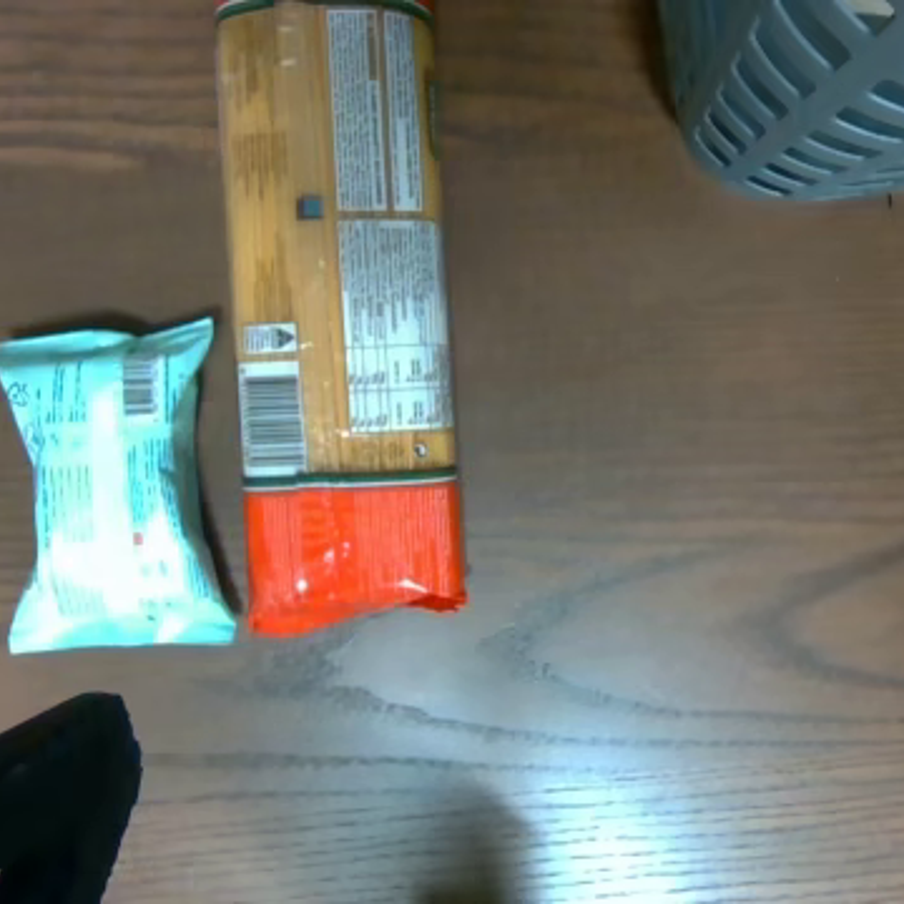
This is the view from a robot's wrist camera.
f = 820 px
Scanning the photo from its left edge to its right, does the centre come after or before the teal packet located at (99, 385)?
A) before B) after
B) after
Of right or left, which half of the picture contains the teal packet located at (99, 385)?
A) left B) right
A) left
